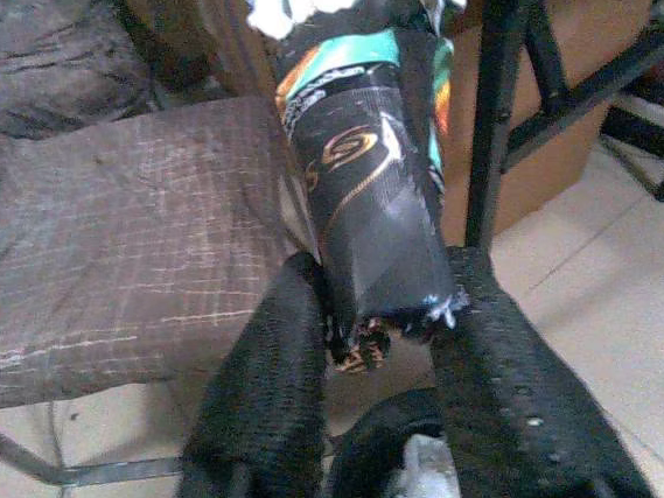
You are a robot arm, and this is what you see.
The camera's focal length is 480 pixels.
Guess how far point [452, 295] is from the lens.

6.9 cm

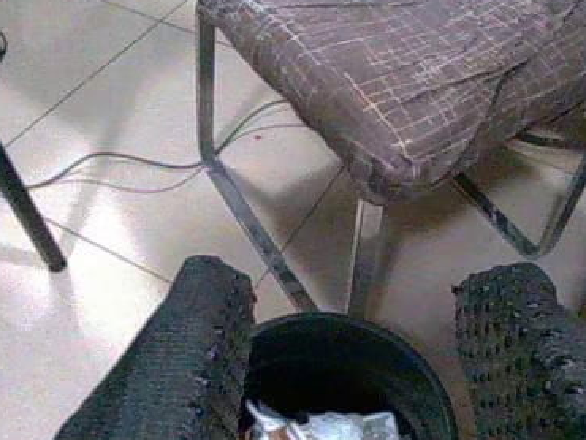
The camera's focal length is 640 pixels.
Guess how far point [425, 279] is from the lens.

96.5 cm

